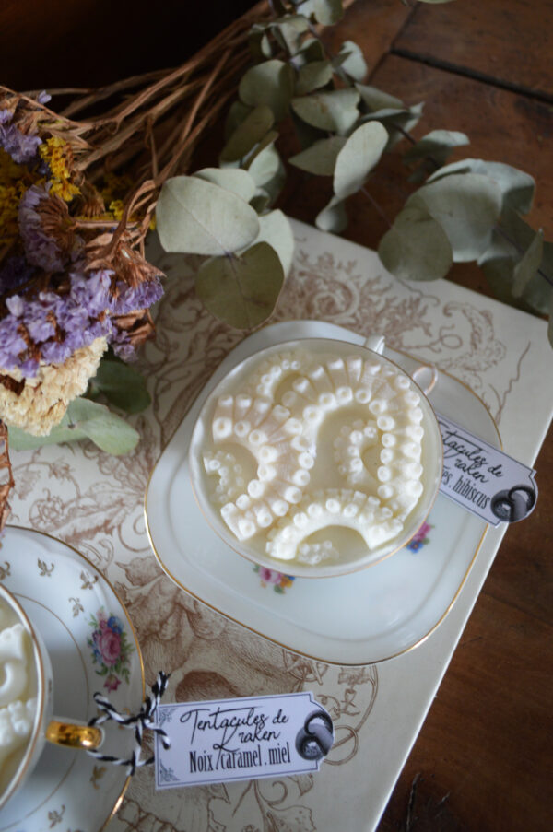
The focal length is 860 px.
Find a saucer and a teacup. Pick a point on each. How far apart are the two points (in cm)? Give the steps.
Saucer: at (319, 603), depth: about 35.3 cm
Teacup: at (315, 456), depth: about 34.2 cm
Difference in the image plane: about 6.1 cm
Depth difference = 35.3 - 34.2 = 1.1 cm
Total distance = sqrt(difference in the image plane^2 + depth difference^2) = sqrt(6.1^2 + 1.1^2) = 6.2 cm
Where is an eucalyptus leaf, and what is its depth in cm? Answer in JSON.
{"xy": [83, 429], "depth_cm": 36.7}
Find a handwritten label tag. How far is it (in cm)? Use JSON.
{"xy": [241, 739], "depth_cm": 33.5}
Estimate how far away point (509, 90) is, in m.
0.471
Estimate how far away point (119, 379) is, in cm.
38.1
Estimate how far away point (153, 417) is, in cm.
40.5
